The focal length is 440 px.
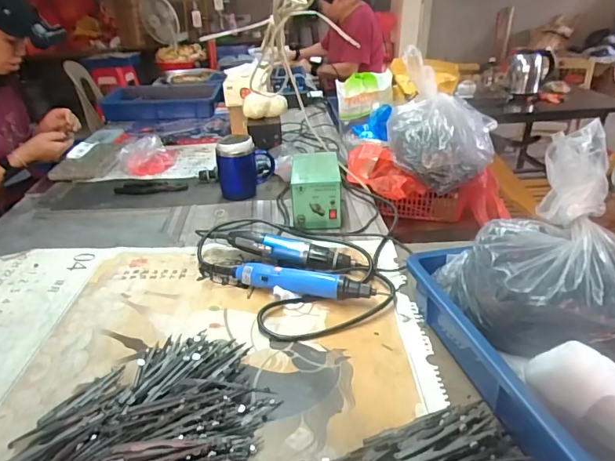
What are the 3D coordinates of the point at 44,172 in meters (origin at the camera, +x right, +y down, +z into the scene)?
(-0.664, -0.148, 1.050)

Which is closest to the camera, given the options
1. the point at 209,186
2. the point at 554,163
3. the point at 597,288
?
the point at 597,288

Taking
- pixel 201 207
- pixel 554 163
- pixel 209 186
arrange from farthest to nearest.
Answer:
pixel 209 186
pixel 201 207
pixel 554 163

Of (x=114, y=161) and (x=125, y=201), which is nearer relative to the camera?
(x=125, y=201)

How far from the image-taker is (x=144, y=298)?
0.649 meters

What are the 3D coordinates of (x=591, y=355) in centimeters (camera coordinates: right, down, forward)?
(21.5, 9.5, 35.3)

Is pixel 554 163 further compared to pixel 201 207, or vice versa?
pixel 201 207

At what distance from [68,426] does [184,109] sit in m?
1.246

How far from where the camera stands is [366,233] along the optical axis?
31.63 inches

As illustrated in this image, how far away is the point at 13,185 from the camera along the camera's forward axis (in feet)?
3.263

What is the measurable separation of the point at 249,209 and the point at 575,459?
68.0 cm

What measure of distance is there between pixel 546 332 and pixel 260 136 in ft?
2.734

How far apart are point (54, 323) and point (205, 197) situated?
447 mm

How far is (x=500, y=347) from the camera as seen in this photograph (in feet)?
1.545

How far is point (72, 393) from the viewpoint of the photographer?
1.590ft

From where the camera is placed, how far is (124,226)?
851mm

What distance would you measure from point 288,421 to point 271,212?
0.489 m

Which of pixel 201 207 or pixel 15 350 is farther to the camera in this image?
pixel 201 207

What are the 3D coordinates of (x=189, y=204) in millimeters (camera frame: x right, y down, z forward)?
(-259, -58, 937)

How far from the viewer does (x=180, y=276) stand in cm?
69.5

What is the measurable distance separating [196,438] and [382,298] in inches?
12.84

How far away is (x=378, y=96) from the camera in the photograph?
119.1 cm

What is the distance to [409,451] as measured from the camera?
40.9 cm
